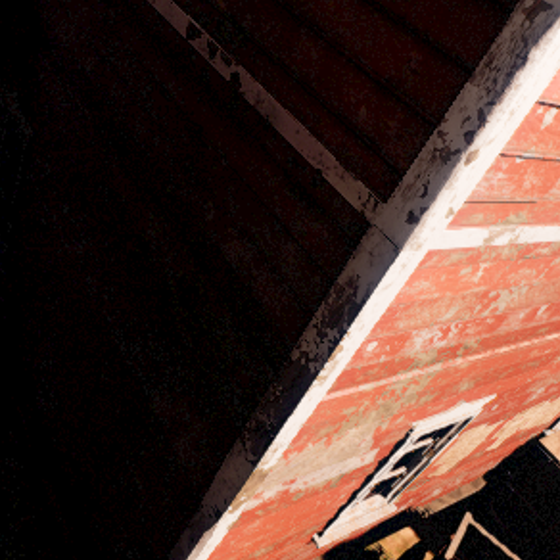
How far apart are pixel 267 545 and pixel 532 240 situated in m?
2.92

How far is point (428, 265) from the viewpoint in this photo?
2.67 metres

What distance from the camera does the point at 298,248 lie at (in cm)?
286

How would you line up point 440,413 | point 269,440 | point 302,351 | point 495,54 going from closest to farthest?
point 495,54
point 302,351
point 269,440
point 440,413

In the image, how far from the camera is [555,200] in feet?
9.61

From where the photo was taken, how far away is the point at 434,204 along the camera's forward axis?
2294 mm

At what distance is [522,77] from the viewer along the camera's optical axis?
2055 mm

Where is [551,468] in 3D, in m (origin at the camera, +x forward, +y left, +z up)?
(7.55, -3.21, -2.28)

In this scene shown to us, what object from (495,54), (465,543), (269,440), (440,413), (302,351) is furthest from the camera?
(465,543)

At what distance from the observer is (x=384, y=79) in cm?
243

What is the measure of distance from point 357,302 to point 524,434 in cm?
558

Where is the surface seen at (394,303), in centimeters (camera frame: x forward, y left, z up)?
(275, -49, -11)

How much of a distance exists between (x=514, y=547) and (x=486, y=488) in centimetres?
80

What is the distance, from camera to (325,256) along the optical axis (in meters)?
2.72

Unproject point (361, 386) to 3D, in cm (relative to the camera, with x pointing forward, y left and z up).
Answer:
(329, -42, -57)

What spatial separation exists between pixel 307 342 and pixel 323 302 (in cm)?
22

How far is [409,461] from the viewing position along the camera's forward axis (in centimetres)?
545

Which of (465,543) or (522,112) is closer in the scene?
(522,112)

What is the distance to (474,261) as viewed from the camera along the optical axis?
9.55ft

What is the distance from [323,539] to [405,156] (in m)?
3.85

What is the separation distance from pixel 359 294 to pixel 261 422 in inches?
37.8

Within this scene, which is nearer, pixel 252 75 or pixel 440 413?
pixel 252 75
